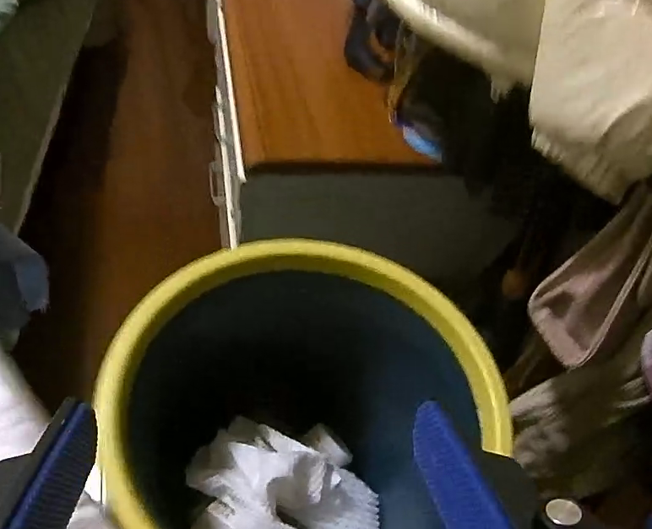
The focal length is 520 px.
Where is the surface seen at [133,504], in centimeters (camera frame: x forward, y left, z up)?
(21.6, 8.9, -11.6)

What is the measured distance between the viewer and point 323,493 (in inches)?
14.14

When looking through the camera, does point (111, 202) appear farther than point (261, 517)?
Yes

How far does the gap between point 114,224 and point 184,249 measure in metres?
0.21

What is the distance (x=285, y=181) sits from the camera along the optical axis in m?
0.60

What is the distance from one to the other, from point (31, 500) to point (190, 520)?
29.9 cm

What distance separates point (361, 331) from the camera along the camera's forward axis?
14.66 inches

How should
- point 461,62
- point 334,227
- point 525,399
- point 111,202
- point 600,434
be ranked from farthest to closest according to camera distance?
point 111,202 > point 334,227 > point 461,62 > point 525,399 > point 600,434

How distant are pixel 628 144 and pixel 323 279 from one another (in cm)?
22.1

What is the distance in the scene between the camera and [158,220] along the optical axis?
1.35 meters

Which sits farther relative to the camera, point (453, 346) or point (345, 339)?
point (345, 339)

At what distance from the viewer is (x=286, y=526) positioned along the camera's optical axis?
32.2 cm

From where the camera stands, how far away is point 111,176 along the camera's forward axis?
4.653 feet

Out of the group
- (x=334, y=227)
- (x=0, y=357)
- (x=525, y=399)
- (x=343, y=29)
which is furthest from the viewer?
(x=343, y=29)

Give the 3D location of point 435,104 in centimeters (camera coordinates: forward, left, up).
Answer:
(60.6, -13.8, 19.5)

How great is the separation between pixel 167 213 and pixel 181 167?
0.652 feet

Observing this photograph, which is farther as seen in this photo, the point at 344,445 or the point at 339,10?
the point at 339,10

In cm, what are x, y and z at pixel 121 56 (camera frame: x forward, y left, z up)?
(184.9, 79.9, 85.2)

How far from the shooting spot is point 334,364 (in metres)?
0.40

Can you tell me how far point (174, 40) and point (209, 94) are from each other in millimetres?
468

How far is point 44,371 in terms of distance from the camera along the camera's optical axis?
1002mm

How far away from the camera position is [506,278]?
22.02 inches

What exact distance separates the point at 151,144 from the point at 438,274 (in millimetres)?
1104
